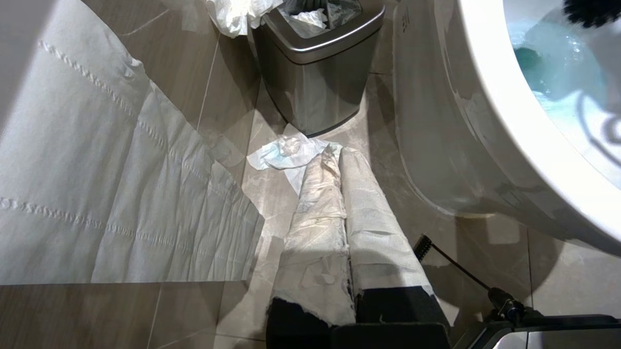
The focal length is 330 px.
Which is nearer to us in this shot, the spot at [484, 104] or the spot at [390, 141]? spot at [484, 104]
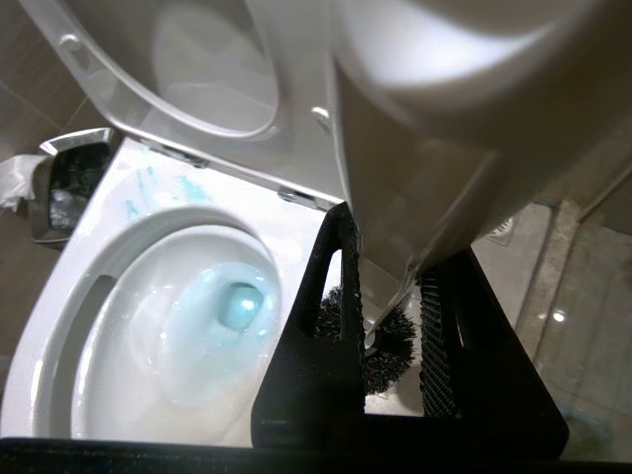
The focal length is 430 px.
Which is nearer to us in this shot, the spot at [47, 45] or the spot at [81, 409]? spot at [81, 409]
